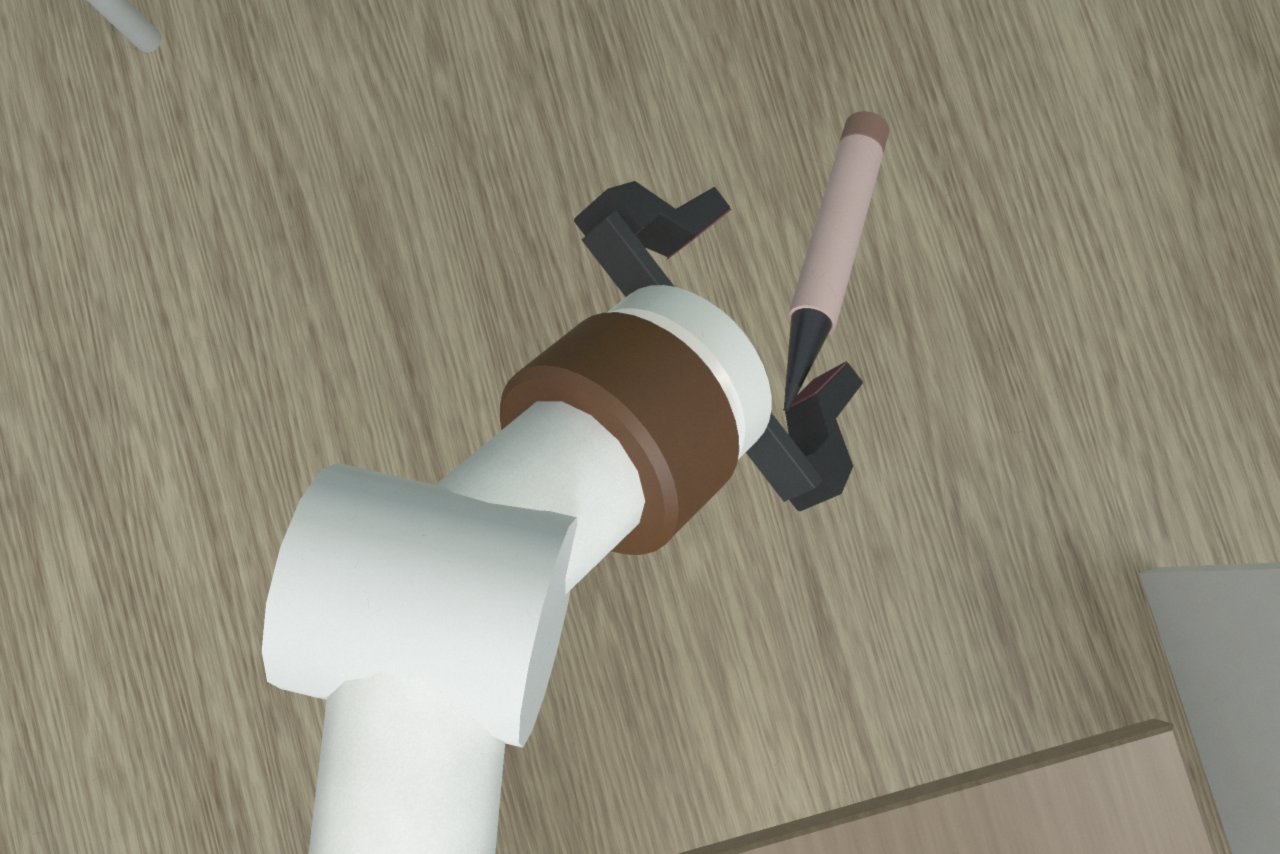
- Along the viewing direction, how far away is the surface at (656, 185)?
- 1365 mm
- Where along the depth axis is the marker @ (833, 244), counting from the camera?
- 516 mm
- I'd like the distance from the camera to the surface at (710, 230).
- 1357 mm
